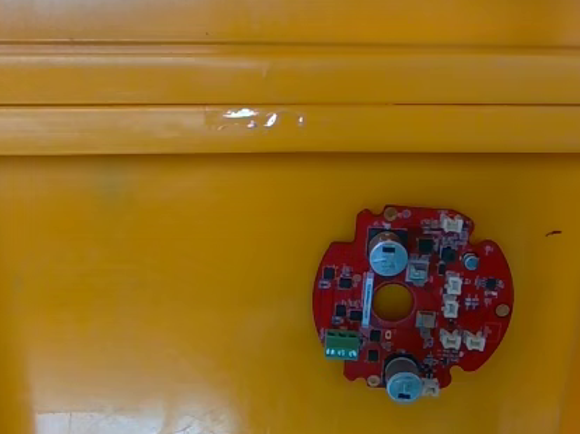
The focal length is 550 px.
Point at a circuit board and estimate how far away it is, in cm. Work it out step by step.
Location: (463, 301)
Endpoints: (344, 371), (470, 237)
Apparent size = sqrt((470 - 344)^2 + (371 - 237)^2) = 184 px
True size ≈ 8.8 cm
Depth = focal length * true size / apparent size = 550 * 8.8 / 184 = 26.3 cm
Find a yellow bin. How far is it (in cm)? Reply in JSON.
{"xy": [168, 77], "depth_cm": 16.8}
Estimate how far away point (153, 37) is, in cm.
22.6
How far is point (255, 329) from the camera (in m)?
0.268
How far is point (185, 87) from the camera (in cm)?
17.0
